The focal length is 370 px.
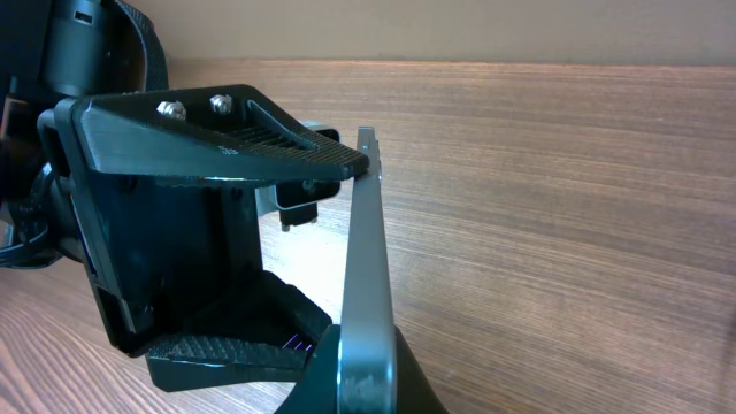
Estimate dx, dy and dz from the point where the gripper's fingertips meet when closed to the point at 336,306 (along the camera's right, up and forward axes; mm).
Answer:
(-27, -63, 270)

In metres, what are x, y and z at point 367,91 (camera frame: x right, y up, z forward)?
(0.005, 0.163, 0.529)

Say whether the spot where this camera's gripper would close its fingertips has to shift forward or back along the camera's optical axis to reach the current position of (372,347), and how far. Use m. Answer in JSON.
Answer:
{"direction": "back", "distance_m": 0.027}

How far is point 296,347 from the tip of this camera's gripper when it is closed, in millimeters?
60

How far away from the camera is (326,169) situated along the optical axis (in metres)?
0.105

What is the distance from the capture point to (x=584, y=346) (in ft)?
0.928

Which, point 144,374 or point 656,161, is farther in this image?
point 144,374

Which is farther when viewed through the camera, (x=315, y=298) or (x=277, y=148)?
(x=315, y=298)

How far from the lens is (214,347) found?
0.141 meters

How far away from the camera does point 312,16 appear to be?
21.70 inches

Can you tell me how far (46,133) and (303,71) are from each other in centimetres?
52.7

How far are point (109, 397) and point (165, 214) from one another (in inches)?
14.78

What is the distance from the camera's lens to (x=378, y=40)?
53.7 centimetres

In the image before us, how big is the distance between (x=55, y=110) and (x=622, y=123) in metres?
0.448

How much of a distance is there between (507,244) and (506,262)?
1.9 cm

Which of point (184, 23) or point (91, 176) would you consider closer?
point (91, 176)

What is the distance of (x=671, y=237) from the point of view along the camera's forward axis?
1.003ft

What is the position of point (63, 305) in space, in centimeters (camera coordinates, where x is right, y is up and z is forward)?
(-39.6, -13.1, 48.8)

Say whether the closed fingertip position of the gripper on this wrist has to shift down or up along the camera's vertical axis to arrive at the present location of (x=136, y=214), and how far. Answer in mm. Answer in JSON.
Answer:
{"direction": "up", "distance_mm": 32}

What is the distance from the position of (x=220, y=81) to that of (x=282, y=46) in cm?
13.9

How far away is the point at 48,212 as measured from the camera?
0.497 feet

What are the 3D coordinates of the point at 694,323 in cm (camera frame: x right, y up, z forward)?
(24.1, -8.6, 27.0)

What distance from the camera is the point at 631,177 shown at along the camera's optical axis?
34.3cm

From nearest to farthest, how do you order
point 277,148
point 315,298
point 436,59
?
point 277,148, point 315,298, point 436,59

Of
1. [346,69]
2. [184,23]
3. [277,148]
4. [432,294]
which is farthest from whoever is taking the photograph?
[184,23]

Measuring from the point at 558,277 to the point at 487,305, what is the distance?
0.064m

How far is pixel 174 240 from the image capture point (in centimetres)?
14.2
